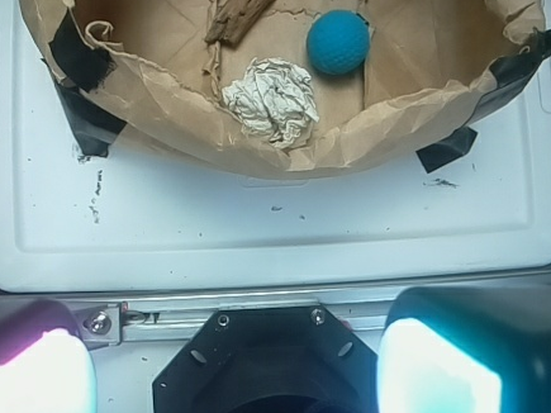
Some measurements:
Query: 3 inches: is the teal ball wider than that?
Result: no
Query: If I'm looking through this camera, how far away is the teal ball?
Result: 10.4 inches
